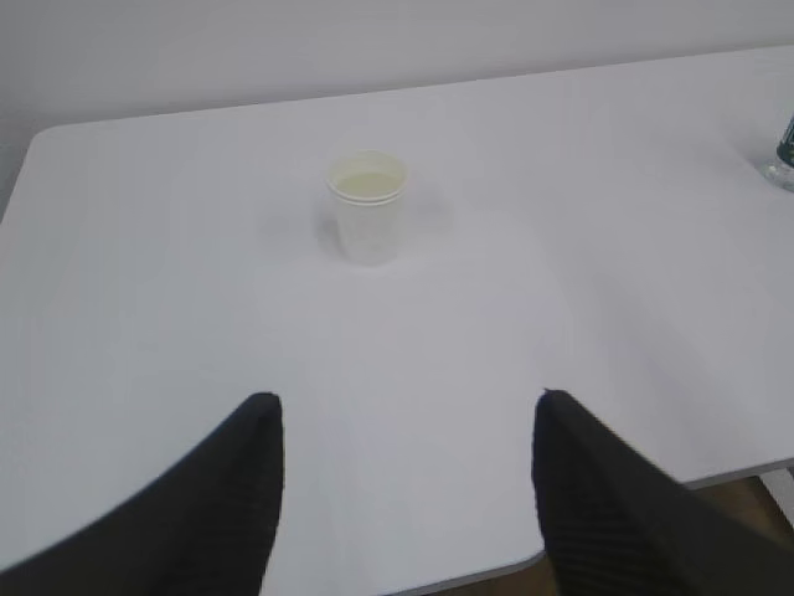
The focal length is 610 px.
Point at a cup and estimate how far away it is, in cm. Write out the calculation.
Pixel: (367, 179)
Edge pixels: (358, 262), (370, 151)
Span in pixels = √((370 - 358)² + (262 - 151)²) = 112 px
Actual span ≈ 10.1 cm
Distance = focal length × actual span / span in pixels = 610 × 10.1 / 112 = 55.0 cm
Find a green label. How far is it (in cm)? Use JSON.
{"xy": [787, 143], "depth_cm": 63.2}
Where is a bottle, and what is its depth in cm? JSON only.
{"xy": [778, 173], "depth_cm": 65.0}
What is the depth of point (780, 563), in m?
0.067
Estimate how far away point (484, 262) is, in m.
0.565
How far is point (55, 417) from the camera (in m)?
0.452
